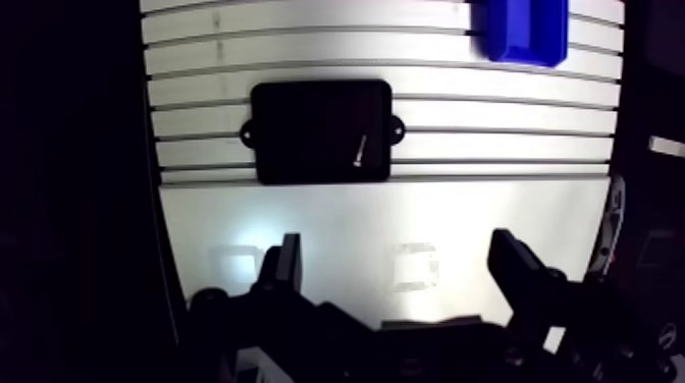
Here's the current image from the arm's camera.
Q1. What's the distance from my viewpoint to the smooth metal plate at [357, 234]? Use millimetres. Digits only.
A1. 628

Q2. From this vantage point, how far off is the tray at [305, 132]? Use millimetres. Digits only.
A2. 557

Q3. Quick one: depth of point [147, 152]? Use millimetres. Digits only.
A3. 594

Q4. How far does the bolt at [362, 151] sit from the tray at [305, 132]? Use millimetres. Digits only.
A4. 87

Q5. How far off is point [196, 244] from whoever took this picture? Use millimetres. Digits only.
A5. 635

